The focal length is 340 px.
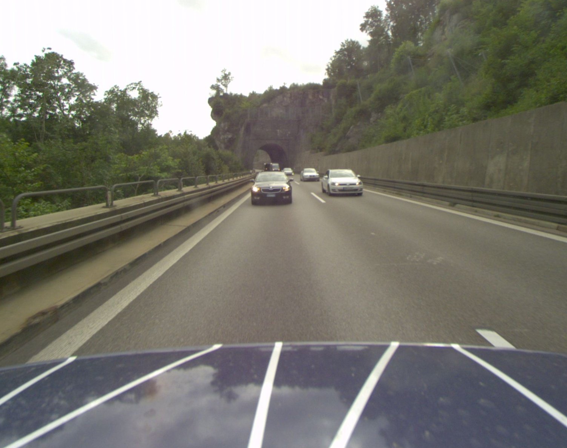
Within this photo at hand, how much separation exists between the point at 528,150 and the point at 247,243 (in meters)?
8.26

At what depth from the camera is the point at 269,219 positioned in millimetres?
11270

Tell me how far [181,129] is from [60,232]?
204 ft

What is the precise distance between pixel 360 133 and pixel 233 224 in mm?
38947

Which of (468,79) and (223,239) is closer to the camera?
(223,239)

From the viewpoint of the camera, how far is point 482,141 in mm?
11824

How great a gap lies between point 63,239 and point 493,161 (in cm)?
1196

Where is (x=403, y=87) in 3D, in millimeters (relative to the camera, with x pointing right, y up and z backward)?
(14798, 16821, -40618)

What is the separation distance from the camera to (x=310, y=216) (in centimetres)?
1181

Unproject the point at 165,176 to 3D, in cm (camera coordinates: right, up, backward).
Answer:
(-857, 343, -2448)

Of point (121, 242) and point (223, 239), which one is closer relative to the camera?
point (121, 242)

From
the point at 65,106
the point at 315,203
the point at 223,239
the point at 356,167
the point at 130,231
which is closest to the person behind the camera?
the point at 130,231

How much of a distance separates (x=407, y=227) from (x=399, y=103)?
115 feet

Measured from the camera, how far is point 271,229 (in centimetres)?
943

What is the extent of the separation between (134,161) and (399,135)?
19.5 meters

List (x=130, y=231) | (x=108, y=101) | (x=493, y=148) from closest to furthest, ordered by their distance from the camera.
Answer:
(x=130, y=231) → (x=493, y=148) → (x=108, y=101)

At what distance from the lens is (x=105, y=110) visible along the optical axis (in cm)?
3563

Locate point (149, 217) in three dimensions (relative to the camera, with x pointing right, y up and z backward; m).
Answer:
(-2.91, 0.17, -7.49)

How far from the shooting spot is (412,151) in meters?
18.2

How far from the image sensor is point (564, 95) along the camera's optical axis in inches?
451

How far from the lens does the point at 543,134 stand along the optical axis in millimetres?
9029

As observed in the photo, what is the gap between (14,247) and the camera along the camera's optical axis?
3.99 meters

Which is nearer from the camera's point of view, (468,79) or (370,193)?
(370,193)
